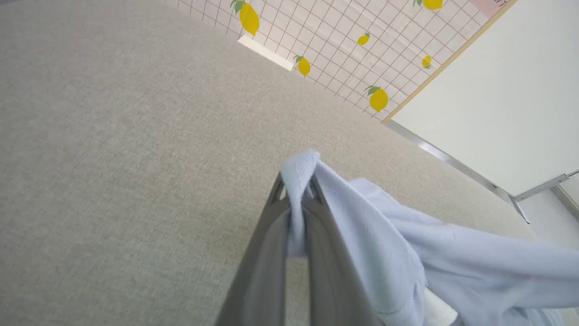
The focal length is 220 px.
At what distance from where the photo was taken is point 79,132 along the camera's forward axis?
0.564ft

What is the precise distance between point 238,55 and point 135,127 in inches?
8.36

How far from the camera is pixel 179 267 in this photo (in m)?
0.154

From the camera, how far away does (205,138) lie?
22.1cm

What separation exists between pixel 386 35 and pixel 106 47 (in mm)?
800

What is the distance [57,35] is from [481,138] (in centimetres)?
156.5

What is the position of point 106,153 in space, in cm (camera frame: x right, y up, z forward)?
(-14.5, 0.1, 17.3)

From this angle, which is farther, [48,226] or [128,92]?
[128,92]

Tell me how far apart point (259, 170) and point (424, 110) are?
45.33 inches

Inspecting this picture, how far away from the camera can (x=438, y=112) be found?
1.090 meters

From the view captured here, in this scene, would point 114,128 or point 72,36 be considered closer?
point 114,128

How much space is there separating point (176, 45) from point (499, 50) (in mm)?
1181

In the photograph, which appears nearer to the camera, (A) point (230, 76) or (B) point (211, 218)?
(B) point (211, 218)

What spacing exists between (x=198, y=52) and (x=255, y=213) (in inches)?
9.42

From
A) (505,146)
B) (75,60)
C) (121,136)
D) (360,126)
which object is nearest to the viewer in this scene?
(121,136)

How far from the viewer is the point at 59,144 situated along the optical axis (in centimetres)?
16.0

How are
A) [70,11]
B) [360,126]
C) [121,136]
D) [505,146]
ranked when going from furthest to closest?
[505,146]
[360,126]
[70,11]
[121,136]

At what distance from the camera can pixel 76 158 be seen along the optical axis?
16.1 centimetres

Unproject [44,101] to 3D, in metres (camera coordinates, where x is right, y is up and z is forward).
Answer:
(-0.203, 0.044, 0.173)

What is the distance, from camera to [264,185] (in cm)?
21.9

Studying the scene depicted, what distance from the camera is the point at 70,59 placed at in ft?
0.683

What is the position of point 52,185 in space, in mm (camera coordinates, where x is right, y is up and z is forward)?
(-163, -21, 145)

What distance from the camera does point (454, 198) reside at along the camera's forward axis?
1.279ft
